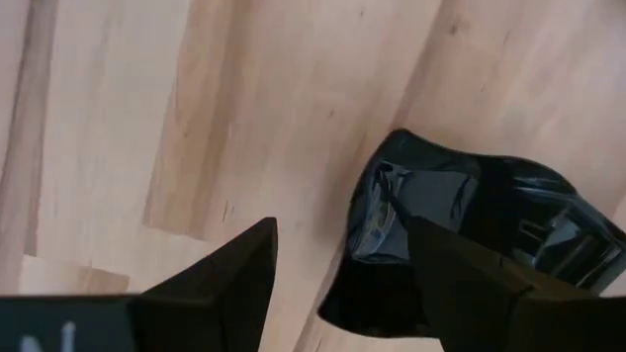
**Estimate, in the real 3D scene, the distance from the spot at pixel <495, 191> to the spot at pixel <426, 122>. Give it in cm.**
4.4 centimetres

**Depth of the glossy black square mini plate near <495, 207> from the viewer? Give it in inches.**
5.7 inches

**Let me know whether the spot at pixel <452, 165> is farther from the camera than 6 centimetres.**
yes

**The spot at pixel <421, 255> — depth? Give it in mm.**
93 millimetres

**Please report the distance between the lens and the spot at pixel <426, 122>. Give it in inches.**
5.7 inches

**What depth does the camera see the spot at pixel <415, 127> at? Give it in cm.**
14.5 centimetres

